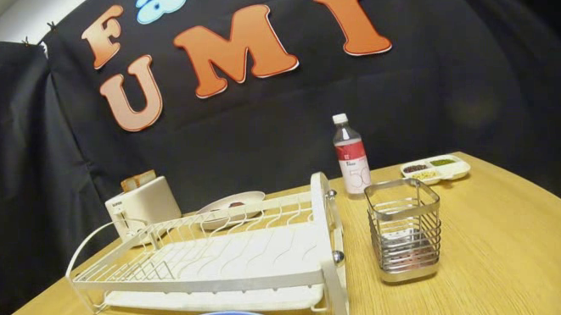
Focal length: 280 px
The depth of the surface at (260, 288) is 22.0 centimetres.
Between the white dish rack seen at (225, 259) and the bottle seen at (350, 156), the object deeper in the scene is the bottle.
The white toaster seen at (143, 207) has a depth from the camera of 60.2 centimetres.
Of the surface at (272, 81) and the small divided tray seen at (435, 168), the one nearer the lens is the small divided tray seen at (435, 168).
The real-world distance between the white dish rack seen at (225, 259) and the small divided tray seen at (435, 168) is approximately 51.4 centimetres.
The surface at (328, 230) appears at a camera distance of 23.5 centimetres.
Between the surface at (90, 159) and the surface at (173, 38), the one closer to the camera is the surface at (173, 38).
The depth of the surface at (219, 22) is 82.8 centimetres.
